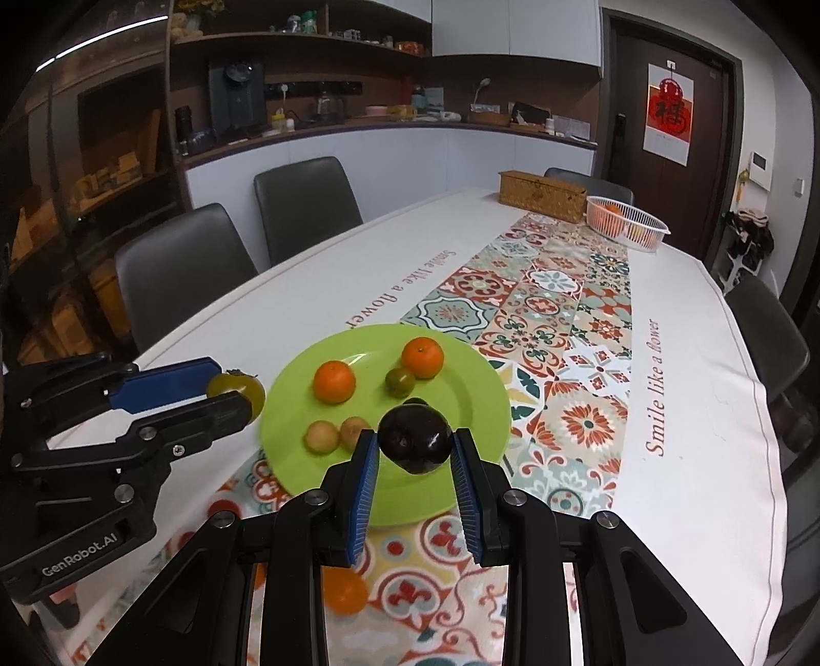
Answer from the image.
I need the width of the dark plum at pixel (414, 435). [inches] Return JSON.
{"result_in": 1.1}
I want the one farther from the camera, the round brown fruit at pixel (320, 438) or the green plate at pixel (468, 392). Return JSON.
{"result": "green plate"}
Distance, the green plate at pixel (468, 392) to the wicker box at pixel (533, 192)? [inches] Return JSON.
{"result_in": 29.5}
What's the length of the vector from the round brown fruit at pixel (320, 438) to the dark plum at pixel (414, 435)? [inches] Return JSON.
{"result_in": 6.0}
